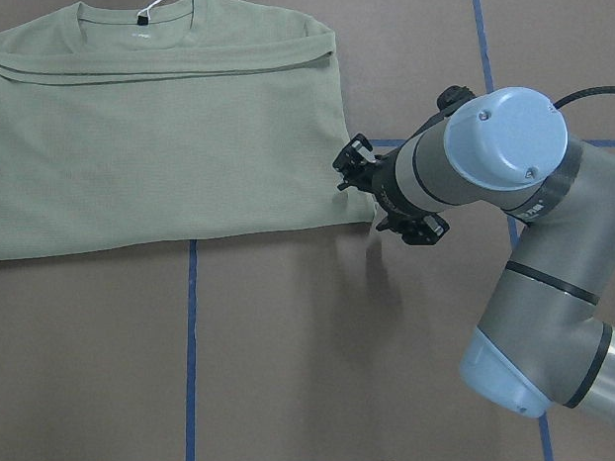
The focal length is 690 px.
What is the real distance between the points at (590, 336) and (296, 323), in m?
0.342
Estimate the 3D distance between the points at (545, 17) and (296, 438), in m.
0.684
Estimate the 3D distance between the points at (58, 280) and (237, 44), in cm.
40.0
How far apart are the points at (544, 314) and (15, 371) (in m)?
0.556
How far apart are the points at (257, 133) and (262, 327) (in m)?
0.255
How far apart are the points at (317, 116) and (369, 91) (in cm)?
9.4
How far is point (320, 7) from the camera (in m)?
0.977
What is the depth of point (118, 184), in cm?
86.6
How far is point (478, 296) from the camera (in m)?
0.828
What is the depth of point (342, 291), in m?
0.830
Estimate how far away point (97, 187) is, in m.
0.860
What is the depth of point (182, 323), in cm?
81.6
